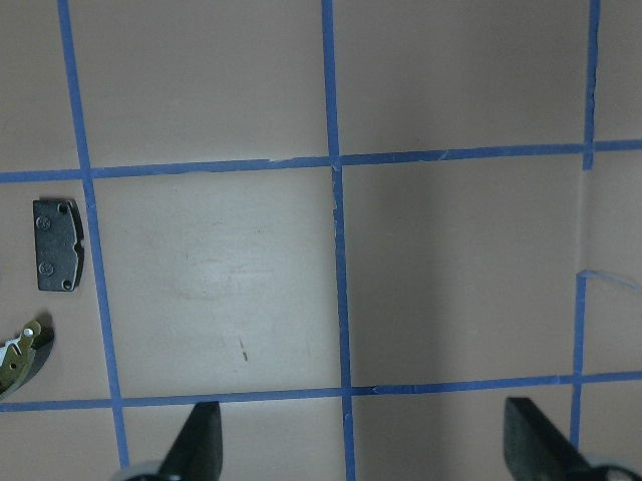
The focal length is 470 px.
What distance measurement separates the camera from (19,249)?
458mm

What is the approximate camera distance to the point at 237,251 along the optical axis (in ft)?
1.508

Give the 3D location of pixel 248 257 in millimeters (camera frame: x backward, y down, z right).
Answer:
(-461, 15, -75)

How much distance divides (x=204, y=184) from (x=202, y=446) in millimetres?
352

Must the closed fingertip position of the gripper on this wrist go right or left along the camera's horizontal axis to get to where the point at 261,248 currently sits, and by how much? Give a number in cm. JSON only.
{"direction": "left", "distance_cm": 7.4}

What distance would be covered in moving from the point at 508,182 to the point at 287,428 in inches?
13.27

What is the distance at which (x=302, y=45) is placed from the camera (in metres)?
0.426

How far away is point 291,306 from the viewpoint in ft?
1.541

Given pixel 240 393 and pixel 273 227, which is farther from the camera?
pixel 240 393

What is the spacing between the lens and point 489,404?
489 millimetres

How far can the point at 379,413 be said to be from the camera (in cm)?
49.0

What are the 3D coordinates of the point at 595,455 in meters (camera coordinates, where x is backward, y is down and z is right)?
(-0.500, 0.230, 0.293)

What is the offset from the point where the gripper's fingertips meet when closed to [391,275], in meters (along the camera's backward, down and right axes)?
(-0.304, -0.025, 0.055)

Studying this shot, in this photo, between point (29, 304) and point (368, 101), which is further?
point (29, 304)

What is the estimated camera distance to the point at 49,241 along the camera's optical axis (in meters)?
0.447

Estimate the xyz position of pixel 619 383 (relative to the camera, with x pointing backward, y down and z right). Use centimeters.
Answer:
(-48.6, 14.8, 31.0)

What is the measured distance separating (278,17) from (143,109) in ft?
0.495

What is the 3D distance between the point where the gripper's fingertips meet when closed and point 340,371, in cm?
33.1

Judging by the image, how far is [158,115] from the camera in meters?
0.437

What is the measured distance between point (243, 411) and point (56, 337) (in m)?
0.205

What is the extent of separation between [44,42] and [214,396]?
378 mm

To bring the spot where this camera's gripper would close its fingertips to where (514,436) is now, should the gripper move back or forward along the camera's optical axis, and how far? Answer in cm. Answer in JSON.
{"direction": "back", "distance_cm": 2.2}

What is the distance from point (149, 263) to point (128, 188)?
0.246ft

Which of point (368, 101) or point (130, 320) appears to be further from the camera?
point (130, 320)

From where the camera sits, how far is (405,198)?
451 mm
